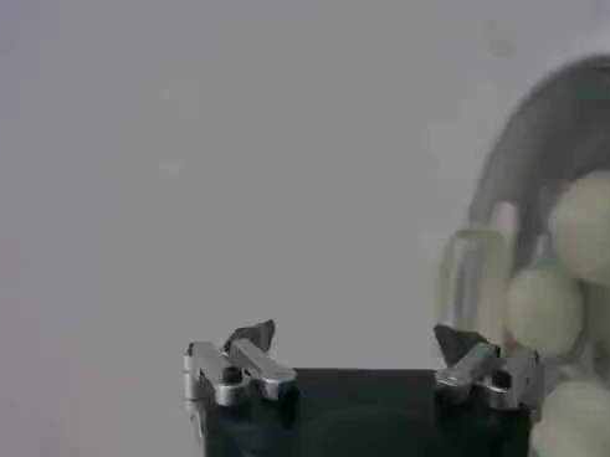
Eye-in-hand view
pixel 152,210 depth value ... 61 centimetres
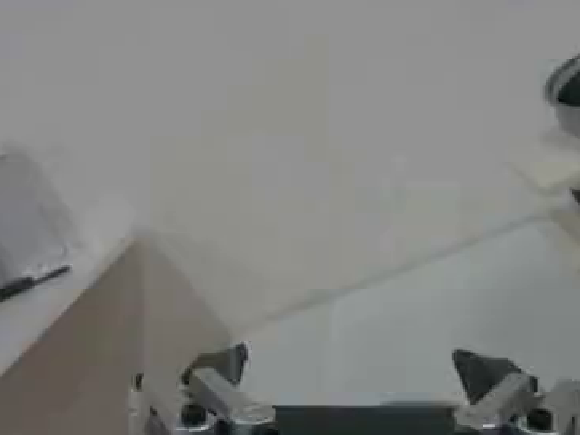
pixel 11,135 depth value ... 73 centimetres
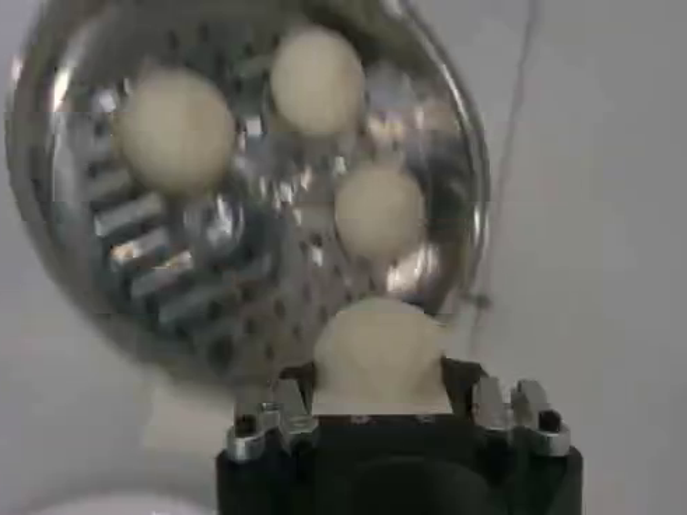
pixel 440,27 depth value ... 62 centimetres
